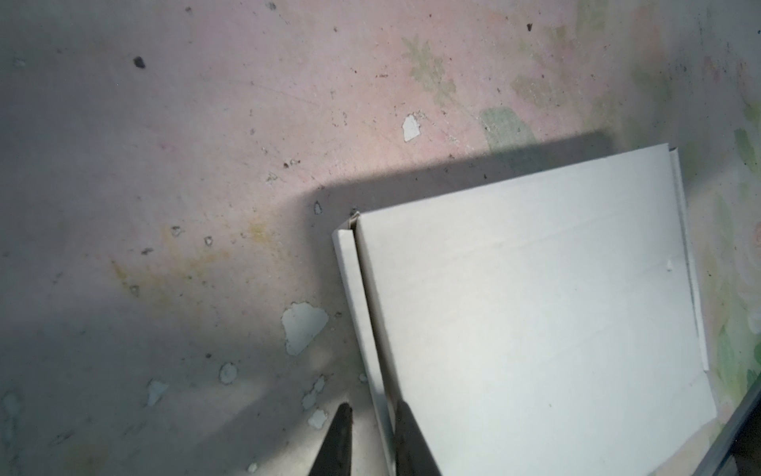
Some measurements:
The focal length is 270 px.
jaw tips to the cardboard near x=521, y=288 forward along the gripper's pointing direction ... 36 mm
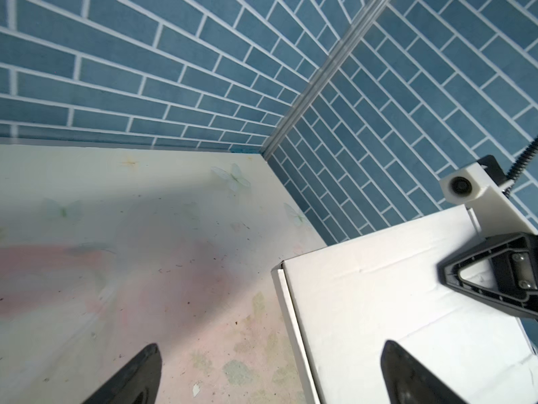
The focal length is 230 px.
jaw tips to the cardboard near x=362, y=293 forward along the gripper's pointing direction ... 67 mm
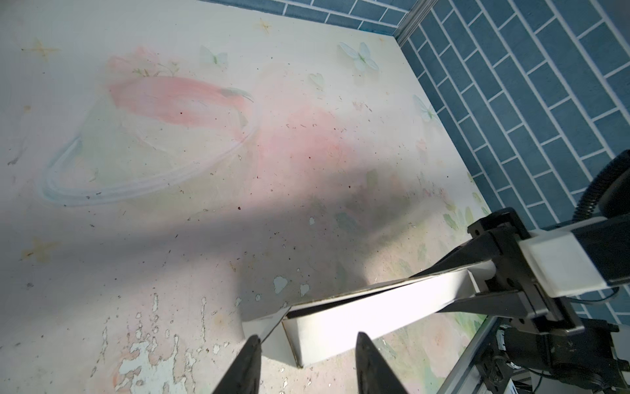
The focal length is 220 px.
jaw tips to the cardboard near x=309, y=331 forward along the gripper's pointing direction ... 28 mm
